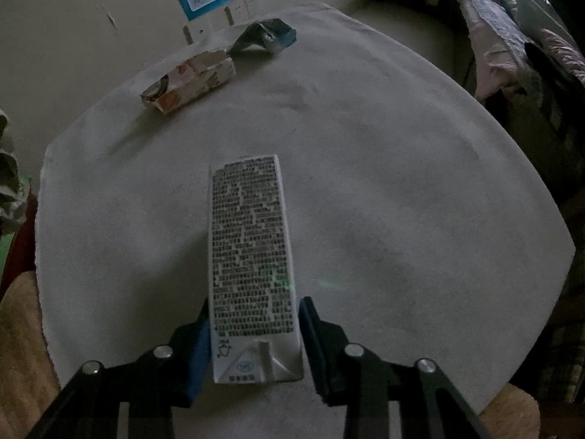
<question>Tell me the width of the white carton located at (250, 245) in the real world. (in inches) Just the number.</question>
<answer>1.4</answer>
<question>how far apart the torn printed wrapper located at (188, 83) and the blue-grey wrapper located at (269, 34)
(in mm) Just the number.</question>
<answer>108</answer>
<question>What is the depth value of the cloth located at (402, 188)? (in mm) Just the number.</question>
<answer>151</answer>
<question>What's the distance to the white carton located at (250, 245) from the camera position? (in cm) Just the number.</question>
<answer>10.7</answer>
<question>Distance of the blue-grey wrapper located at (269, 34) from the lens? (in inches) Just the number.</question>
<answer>7.9</answer>
